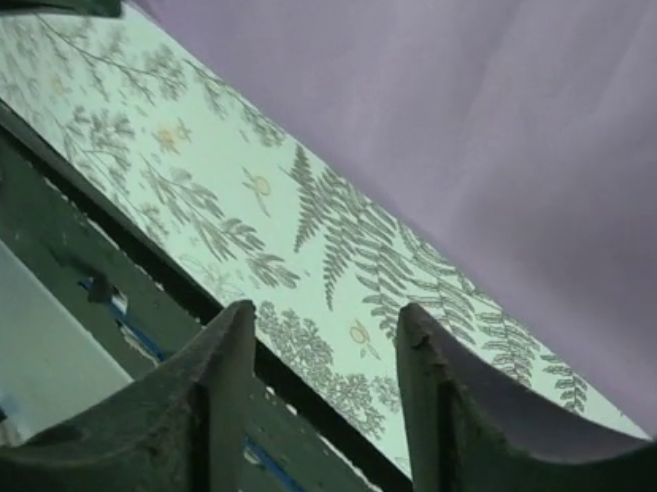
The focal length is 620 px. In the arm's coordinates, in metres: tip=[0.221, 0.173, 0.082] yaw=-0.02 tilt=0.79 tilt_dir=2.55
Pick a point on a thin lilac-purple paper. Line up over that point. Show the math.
Thin lilac-purple paper: at (481, 34)
Going straight down, the gripper lands at: (467, 218)
Gap right in the picture: about 0.000 m
Gap up in the picture: about 0.057 m
Picture right, in the arm's axes = (cos(yaw), sin(yaw)) = (cos(-0.02), sin(-0.02)) = (1.000, -0.020)
Picture up, in the arm's axes = (-sin(yaw), cos(yaw)) = (0.020, 1.000)
Move = gap right * picture right + gap up * picture up = 0.000 * (1.000, -0.020) + 0.057 * (0.020, 1.000) = (0.001, 0.057) m
Target = tip + move = (0.221, 0.173) + (0.001, 0.057) = (0.222, 0.230) m
Length of the move = sqrt(0.001^2 + 0.057^2) = 0.057 m
Lined up before the move (within 0.02 m)? 0.057 >= 0.02, so no
